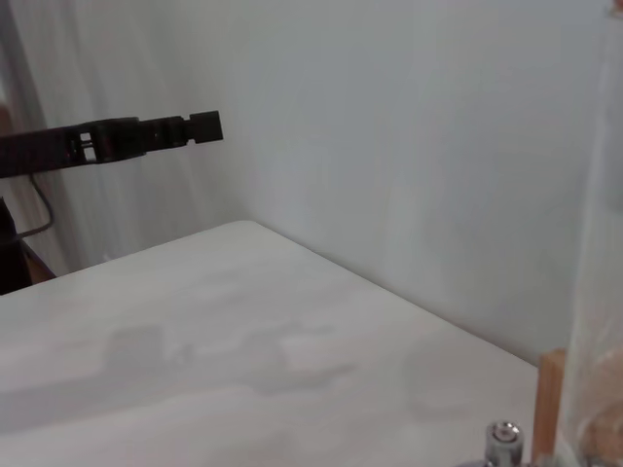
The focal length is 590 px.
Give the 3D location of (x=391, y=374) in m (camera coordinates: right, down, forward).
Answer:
(0.064, 0.122, 0.517)

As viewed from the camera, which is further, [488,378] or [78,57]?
[78,57]

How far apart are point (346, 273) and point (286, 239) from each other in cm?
12.9

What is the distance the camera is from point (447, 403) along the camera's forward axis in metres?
0.478

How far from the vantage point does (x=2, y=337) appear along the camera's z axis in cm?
61.4

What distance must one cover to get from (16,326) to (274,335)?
283 millimetres

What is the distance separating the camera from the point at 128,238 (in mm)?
1367

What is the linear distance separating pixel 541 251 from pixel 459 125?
0.411ft

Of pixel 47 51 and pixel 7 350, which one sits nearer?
pixel 7 350

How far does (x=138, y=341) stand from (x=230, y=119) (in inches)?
13.97

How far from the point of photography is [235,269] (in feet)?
2.353

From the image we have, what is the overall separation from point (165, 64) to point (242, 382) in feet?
1.930

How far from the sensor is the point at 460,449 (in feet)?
1.420

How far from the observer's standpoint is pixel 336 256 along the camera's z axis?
0.717m

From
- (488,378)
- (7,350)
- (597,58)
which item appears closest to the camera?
(597,58)

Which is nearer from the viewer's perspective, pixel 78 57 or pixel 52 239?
pixel 78 57

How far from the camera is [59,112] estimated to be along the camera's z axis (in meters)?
1.480

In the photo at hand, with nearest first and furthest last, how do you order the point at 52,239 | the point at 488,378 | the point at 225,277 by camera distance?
the point at 488,378
the point at 225,277
the point at 52,239

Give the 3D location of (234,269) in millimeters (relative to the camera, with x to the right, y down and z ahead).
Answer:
(-103, 42, 720)

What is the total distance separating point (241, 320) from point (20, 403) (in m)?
0.210

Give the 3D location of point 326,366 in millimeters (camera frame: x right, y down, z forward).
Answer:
(8, 119, 532)

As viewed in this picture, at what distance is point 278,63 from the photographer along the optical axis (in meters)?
0.684

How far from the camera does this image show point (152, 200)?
1.167 meters
